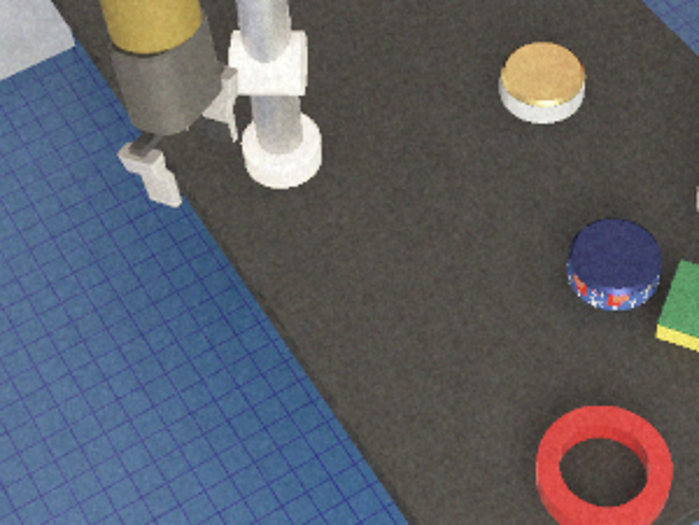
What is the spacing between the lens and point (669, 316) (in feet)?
4.34

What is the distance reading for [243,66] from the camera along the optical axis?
1.34 metres

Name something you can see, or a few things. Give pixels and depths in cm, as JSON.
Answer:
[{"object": "can", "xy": [613, 264], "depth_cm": 134.9}]

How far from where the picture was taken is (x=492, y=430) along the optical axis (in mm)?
1302

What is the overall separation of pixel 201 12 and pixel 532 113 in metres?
0.60

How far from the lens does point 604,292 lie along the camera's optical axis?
4.387ft

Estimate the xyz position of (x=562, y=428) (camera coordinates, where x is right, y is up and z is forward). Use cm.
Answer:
(18.2, -14.1, 127.3)

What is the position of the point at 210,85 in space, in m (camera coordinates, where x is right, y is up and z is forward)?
(-0.091, 0.116, 0.974)

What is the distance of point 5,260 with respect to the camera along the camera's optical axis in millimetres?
2226

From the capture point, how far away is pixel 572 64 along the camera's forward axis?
1485 millimetres

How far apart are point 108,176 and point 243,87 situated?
0.99 metres

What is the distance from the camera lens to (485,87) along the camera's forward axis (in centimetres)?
152.0

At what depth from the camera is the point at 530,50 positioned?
1498 millimetres
